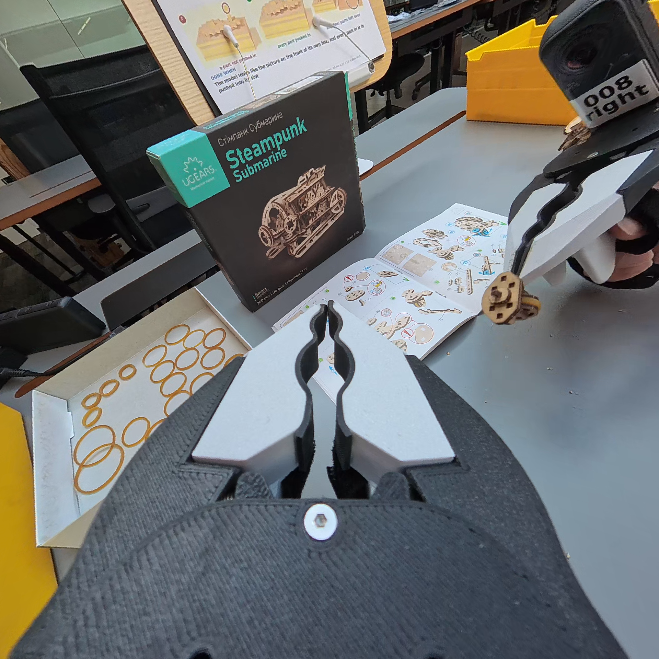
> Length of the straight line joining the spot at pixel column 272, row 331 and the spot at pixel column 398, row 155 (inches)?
17.6 in.
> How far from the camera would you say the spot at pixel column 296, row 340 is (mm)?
104 mm.
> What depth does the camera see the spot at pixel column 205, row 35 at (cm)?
31.3 cm.
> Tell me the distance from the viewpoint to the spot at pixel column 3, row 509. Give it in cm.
19.9 cm.
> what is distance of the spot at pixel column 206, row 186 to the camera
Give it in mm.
228 mm.
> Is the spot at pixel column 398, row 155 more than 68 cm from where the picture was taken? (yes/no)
No.
